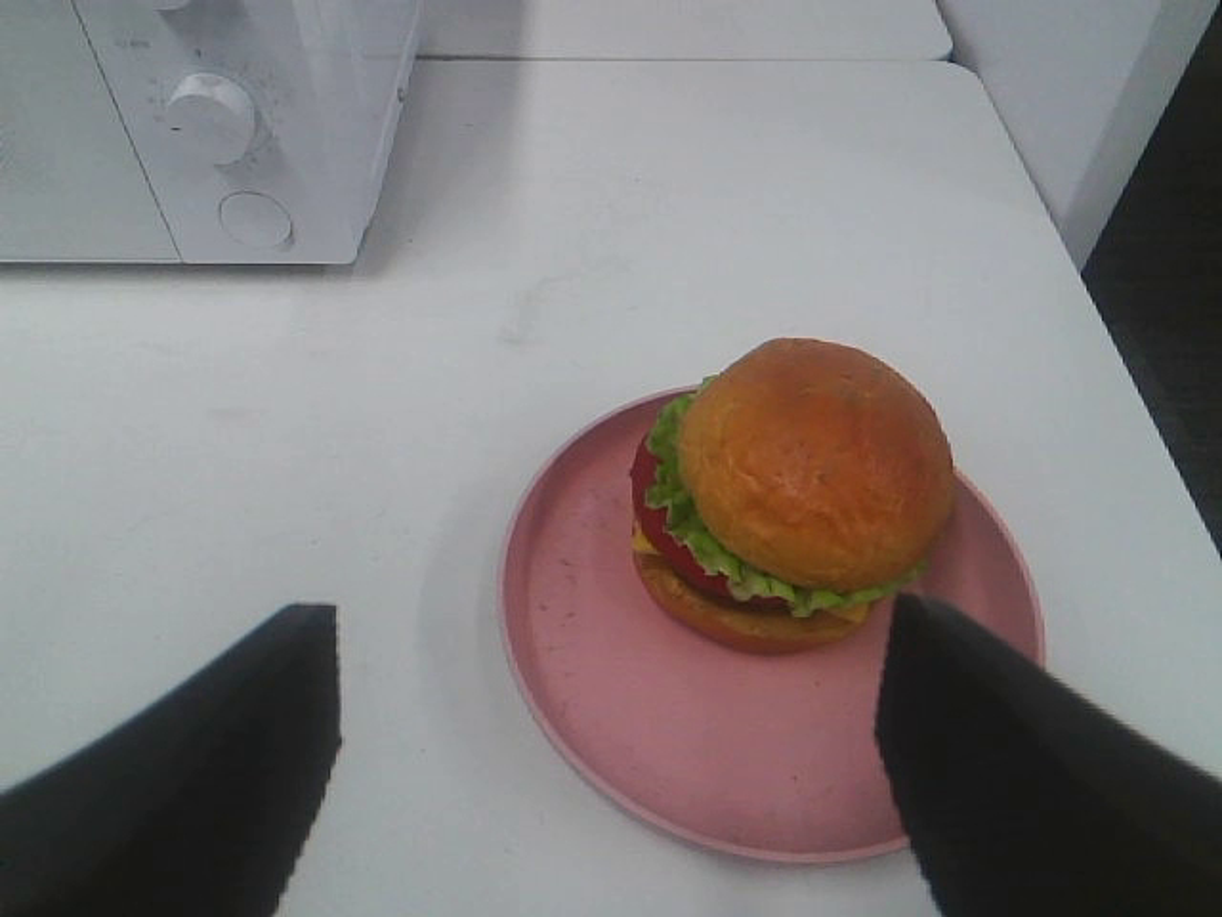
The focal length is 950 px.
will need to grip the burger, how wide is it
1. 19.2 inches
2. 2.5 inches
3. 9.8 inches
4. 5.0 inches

4. 5.0 inches

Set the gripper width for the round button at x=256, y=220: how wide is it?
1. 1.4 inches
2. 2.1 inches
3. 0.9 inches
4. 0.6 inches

1. 1.4 inches

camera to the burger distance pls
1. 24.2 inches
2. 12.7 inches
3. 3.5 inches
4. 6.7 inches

2. 12.7 inches

